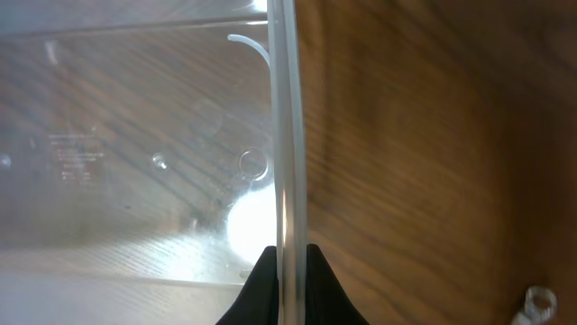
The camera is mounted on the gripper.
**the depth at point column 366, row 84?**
21.3 cm

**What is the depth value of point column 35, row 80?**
21.1 cm

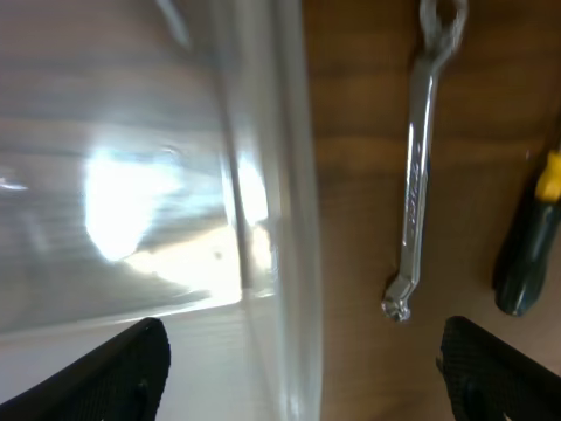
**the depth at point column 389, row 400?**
26.5 cm

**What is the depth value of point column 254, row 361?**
22.4 cm

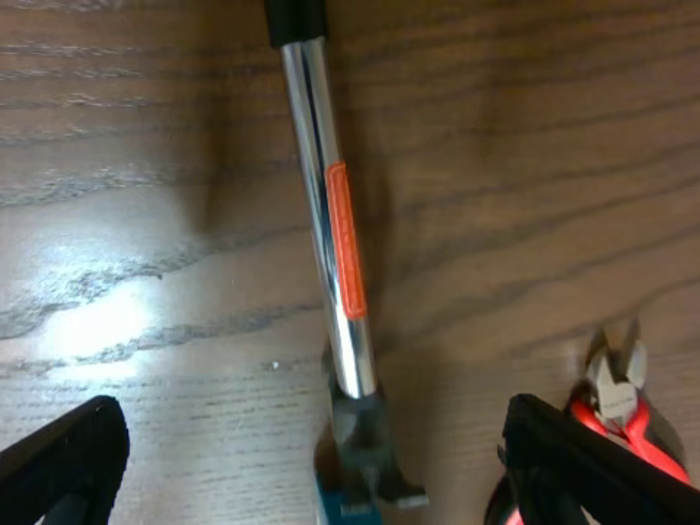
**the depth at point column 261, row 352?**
14.4 cm

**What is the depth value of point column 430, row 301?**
14.8 cm

